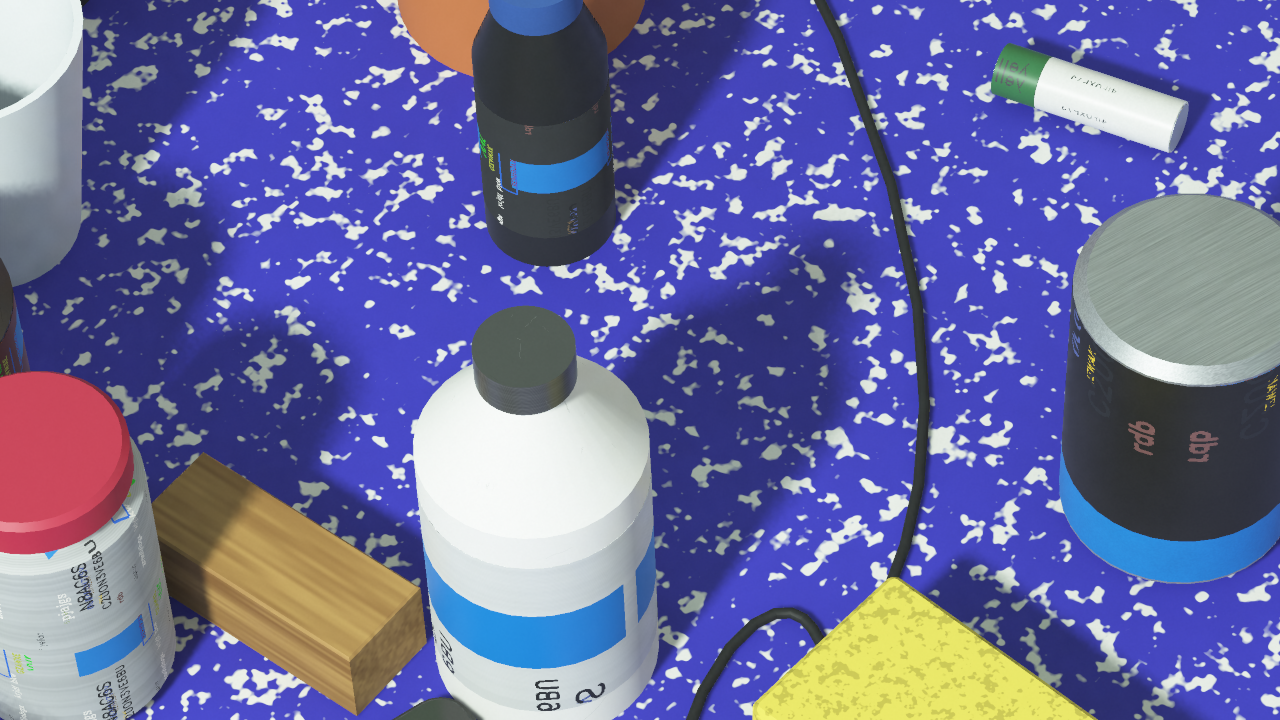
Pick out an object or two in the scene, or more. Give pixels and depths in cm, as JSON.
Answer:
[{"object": "battery", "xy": [1089, 97], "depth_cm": 158.1}, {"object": "block", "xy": [286, 584], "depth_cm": 144.9}]

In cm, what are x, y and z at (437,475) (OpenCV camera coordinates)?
(-5.9, 3.4, 137.5)

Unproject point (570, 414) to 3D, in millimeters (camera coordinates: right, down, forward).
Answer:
(-20, 16, 1361)

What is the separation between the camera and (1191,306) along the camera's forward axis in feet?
4.612

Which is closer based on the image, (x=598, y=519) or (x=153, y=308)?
(x=598, y=519)

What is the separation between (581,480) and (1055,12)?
34.4 cm

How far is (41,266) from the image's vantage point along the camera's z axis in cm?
156.4

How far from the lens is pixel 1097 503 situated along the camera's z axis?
146.0 centimetres

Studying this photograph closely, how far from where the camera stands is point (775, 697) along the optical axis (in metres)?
1.407

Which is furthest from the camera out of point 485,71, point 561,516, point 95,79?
point 95,79

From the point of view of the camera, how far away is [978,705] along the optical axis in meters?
1.403

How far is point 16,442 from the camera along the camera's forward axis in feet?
4.547

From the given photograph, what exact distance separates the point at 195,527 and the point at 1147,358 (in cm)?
30.1

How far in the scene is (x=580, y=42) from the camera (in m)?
1.495

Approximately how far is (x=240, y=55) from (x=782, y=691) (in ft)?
1.145

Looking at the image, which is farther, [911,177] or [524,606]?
[911,177]

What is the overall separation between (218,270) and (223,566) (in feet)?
0.484

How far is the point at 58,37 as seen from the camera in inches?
60.60
